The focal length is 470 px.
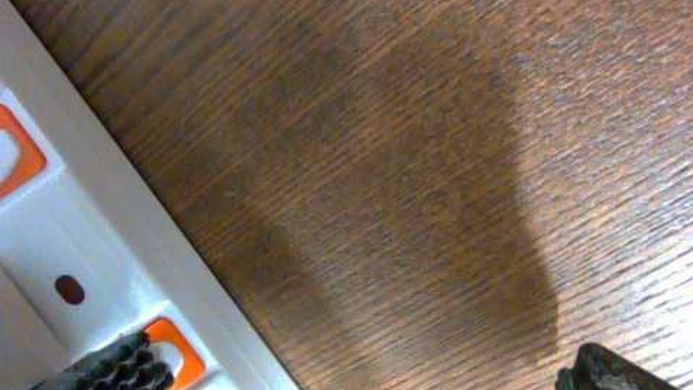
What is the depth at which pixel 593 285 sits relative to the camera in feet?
0.320

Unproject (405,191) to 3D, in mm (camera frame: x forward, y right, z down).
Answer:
(102, 13, -1)

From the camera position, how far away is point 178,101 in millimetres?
109

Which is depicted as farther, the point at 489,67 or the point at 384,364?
the point at 384,364

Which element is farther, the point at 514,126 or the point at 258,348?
the point at 258,348

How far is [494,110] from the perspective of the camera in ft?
0.306

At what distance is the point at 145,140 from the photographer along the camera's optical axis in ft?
0.371

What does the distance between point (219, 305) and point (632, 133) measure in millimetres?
97

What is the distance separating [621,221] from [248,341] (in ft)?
0.287

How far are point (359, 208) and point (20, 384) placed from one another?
0.070 m

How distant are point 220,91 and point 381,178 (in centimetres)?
4.1

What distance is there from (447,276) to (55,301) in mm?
83

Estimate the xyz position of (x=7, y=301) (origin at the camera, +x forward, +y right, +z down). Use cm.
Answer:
(9.2, -6.5, 2.0)

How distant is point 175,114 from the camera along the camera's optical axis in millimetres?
110

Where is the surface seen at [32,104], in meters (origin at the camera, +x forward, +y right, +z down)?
(0.099, -0.065, -0.019)

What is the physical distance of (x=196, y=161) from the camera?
11.2 cm

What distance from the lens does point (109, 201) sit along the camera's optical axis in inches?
4.02

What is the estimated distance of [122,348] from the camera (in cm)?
8.6

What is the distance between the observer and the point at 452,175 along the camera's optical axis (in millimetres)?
99

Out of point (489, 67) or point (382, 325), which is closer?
point (489, 67)

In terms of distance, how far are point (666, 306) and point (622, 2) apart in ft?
0.205
